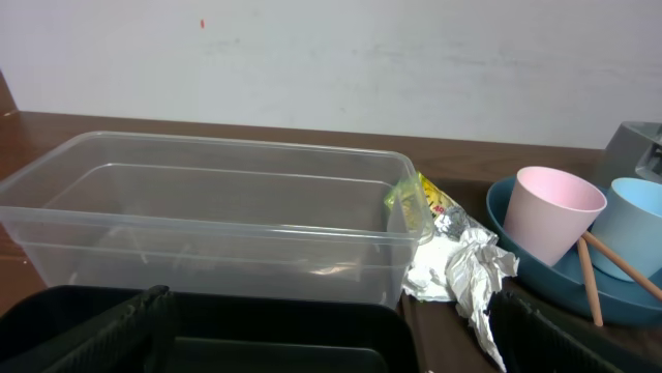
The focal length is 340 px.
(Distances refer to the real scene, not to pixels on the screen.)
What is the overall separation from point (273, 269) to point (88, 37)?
546mm

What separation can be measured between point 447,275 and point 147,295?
0.251 metres

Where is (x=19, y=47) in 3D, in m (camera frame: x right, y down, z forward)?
(-0.514, -0.229, 0.545)

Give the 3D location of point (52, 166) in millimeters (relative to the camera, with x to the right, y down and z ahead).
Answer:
(-233, -17, 275)

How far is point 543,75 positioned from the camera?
0.564 m

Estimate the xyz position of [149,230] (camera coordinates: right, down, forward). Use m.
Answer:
(-0.121, 0.028, 0.220)

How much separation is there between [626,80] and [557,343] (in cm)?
71.4

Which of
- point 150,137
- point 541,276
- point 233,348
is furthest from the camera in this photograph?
point 150,137

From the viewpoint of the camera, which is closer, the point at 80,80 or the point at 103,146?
the point at 103,146

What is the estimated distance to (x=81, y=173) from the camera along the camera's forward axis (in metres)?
0.308

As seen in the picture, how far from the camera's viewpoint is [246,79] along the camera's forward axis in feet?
1.860

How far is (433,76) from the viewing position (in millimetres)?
565

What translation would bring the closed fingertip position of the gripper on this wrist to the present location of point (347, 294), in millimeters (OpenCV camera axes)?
(12, 51, 170)

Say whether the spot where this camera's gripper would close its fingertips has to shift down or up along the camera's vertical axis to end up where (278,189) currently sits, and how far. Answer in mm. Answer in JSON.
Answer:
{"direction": "up", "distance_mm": 32}

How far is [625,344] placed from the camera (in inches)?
10.76

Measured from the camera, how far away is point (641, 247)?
306mm

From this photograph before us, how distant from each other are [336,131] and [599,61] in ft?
1.491

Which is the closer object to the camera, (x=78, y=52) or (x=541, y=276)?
(x=541, y=276)

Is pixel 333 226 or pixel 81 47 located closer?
pixel 333 226

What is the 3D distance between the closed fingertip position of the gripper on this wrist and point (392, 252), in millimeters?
145

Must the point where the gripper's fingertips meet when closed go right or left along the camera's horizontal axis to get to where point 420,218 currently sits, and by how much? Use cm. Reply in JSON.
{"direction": "right", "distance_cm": 6.4}

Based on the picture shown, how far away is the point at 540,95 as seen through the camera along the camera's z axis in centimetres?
58.3

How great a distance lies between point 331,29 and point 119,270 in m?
0.444

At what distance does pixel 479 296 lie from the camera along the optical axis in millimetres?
257

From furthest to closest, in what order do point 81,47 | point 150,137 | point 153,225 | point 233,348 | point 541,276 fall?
1. point 81,47
2. point 150,137
3. point 541,276
4. point 233,348
5. point 153,225

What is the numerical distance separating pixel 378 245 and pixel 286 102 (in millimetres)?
421

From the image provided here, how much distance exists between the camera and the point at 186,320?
0.248 meters
